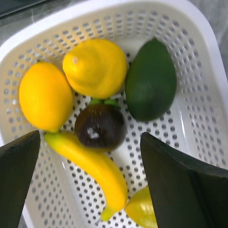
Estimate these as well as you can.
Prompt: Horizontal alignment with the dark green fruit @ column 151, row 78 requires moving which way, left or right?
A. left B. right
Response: B.

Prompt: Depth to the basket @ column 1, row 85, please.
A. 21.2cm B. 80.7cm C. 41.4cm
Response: A.

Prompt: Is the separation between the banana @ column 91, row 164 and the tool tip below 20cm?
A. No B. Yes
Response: B.

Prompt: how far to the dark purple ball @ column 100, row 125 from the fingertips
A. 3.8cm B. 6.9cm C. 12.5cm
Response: B.

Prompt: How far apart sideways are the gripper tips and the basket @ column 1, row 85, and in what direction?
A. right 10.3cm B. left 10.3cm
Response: B.

